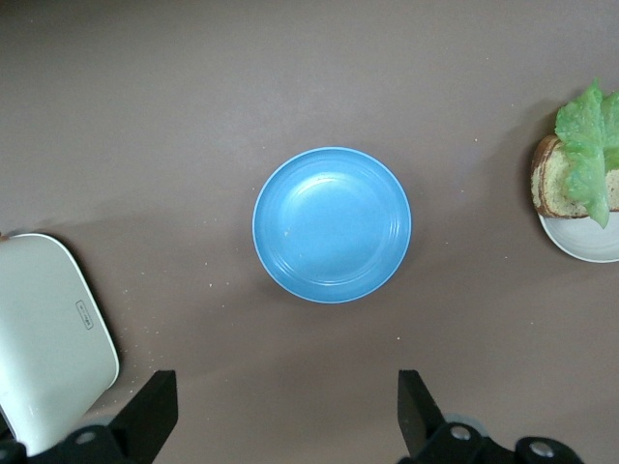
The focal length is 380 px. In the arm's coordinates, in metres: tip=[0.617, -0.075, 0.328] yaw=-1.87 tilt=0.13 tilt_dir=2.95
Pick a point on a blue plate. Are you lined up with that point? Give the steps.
Blue plate: pixel (334, 222)
Spot straight below the gripper: (300, 228)
Gap right in the picture ≈ 0.043 m
Gap up in the picture ≈ 0.007 m
Picture right, in the arm's axes = (cos(yaw), sin(yaw)) = (cos(-1.87), sin(-1.87)) = (-0.295, -0.956)
Picture up, in the arm's axes = (-sin(yaw), cos(yaw)) = (0.956, -0.295)
Move = gap right × picture right + gap up × picture up = 0.043 × (-0.295, -0.956) + 0.007 × (0.956, -0.295) = (-0.006, -0.043) m
Goal = tip + move = (0.617, -0.075) + (-0.006, -0.043) = (0.611, -0.118) m
Distance to move = √((-0.006)² + (-0.043)²) = 0.043 m
Lined up (within 0.02 m)? 0.043 ≥ 0.02, so no
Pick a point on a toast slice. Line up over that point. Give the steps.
Toast slice: pixel (551, 163)
Spot straight below the gripper: (300, 228)
Gap right in the picture ≈ 0.296 m
Gap up in the picture ≈ 0.080 m
Picture right, in the arm's axes = (cos(yaw), sin(yaw)) = (cos(-1.87), sin(-1.87)) = (-0.295, -0.956)
Picture up, in the arm's axes = (-sin(yaw), cos(yaw)) = (0.956, -0.295)
Move = gap right × picture right + gap up × picture up = 0.296 × (-0.295, -0.956) + 0.080 × (0.956, -0.295) = (-0.011, -0.307) m
Goal = tip + move = (0.617, -0.075) + (-0.011, -0.307) = (0.606, -0.382) m
Distance to move = √((-0.011)² + (-0.307)²) = 0.307 m
Lined up already (within 0.02 m)? 0.307 ≥ 0.02, so no
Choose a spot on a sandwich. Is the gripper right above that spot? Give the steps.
Sandwich: pixel (574, 166)
Spot straight below the gripper: (300, 228)
Gap right in the picture ≈ 0.318 m
Gap up in the picture ≈ 0.076 m
Picture right, in the arm's axes = (cos(yaw), sin(yaw)) = (cos(-1.87), sin(-1.87)) = (-0.295, -0.956)
Picture up, in the arm's axes = (-sin(yaw), cos(yaw)) = (0.956, -0.295)
Move = gap right × picture right + gap up × picture up = 0.318 × (-0.295, -0.956) + 0.076 × (0.956, -0.295) = (-0.021, -0.326) m
Goal = tip + move = (0.617, -0.075) + (-0.021, -0.326) = (0.596, -0.401) m
Distance to move = √((-0.021)² + (-0.326)²) = 0.327 m
Lined up (within 0.02 m)? 0.327 ≥ 0.02, so no
